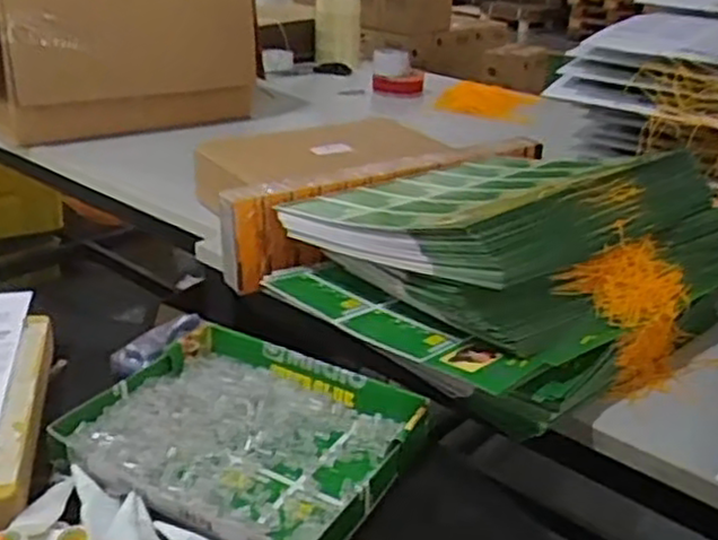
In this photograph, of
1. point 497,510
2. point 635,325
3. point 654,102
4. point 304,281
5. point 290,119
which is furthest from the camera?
point 290,119

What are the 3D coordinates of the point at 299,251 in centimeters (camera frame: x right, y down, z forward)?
(-7.0, -2.2, 93.8)

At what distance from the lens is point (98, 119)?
143.6 centimetres

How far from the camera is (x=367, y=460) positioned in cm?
69.0

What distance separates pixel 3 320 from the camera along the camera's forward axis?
0.802 metres

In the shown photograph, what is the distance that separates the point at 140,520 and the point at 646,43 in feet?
2.873

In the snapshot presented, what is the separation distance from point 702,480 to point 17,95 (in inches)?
48.06

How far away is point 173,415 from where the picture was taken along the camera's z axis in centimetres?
71.6

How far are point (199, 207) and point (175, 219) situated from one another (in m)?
0.048

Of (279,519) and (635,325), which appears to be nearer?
(279,519)

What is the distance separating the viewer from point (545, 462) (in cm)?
69.1

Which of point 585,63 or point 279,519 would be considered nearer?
point 279,519

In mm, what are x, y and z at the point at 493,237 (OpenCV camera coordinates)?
(115, -27, 666)

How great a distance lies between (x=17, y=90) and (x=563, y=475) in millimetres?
1127

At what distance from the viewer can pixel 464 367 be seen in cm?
69.4

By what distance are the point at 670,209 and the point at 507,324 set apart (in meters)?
0.249

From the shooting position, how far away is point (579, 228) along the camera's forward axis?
0.721 meters

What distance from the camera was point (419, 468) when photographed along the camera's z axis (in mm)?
682

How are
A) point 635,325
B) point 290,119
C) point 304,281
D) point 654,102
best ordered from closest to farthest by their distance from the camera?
point 635,325, point 304,281, point 654,102, point 290,119

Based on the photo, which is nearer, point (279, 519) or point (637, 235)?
point (279, 519)

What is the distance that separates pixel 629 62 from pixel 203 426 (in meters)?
0.722

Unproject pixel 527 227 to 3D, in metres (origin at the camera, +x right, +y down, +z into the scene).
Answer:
(0.150, -0.037, 0.690)

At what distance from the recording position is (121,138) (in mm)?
1437
